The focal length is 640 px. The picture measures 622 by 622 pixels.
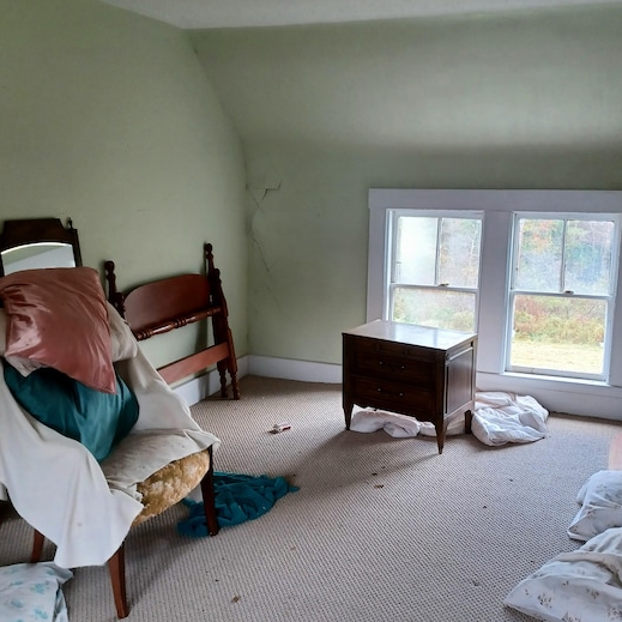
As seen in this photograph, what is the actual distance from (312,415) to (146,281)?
134cm

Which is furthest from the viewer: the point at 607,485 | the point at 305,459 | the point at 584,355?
the point at 584,355

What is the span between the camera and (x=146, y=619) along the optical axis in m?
2.27

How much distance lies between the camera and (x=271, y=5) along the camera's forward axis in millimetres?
3126

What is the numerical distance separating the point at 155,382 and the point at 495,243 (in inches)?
96.8

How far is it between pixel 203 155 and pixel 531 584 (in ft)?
10.3

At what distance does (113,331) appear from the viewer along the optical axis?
2.64 meters

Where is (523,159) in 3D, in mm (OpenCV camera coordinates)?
(1339, -953, 4014)

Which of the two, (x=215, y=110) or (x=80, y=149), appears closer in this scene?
(x=80, y=149)

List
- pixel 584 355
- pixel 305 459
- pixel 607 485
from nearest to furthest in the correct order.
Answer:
1. pixel 607 485
2. pixel 305 459
3. pixel 584 355

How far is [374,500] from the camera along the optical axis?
3.08 m

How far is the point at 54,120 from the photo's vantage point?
3.06 meters

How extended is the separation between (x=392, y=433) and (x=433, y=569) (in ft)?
4.31

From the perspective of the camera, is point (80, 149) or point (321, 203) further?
point (321, 203)

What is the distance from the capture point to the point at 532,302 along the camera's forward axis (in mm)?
4224

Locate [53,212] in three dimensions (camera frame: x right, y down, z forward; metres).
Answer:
(-1.23, -0.47, 3.09)

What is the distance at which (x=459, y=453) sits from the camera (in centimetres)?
358

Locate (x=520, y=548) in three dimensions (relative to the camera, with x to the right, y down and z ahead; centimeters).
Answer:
(87, 98, 267)

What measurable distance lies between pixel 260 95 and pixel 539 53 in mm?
1746

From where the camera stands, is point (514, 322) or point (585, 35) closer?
point (585, 35)

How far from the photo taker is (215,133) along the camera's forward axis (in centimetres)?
433

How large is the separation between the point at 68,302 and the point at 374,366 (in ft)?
6.02

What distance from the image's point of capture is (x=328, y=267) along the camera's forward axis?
4645 millimetres
